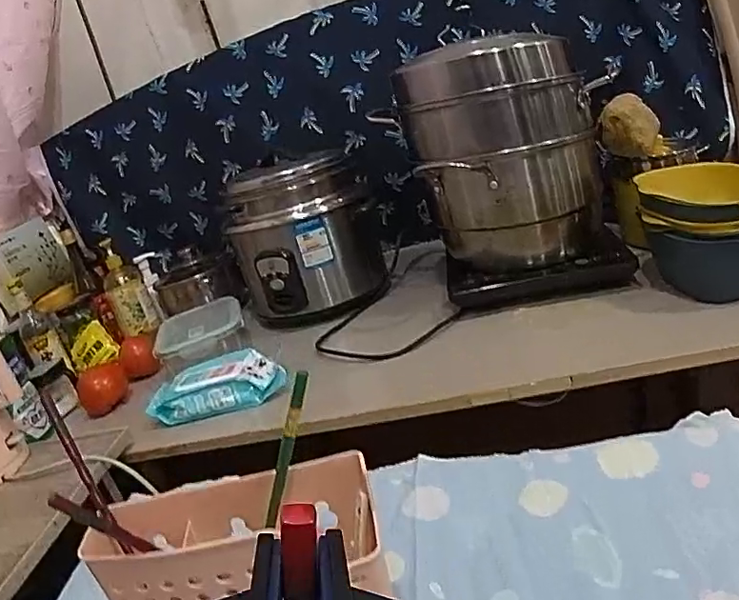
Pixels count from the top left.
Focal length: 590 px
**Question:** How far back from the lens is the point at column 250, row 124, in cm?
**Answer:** 114.5 cm

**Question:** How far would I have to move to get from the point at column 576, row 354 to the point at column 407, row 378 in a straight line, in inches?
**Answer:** 8.1 in

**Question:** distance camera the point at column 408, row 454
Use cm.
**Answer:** 67.8 cm

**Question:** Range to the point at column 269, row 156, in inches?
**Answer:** 46.1 in

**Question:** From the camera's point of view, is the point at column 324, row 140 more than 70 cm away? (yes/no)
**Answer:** yes

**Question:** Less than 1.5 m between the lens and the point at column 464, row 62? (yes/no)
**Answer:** yes

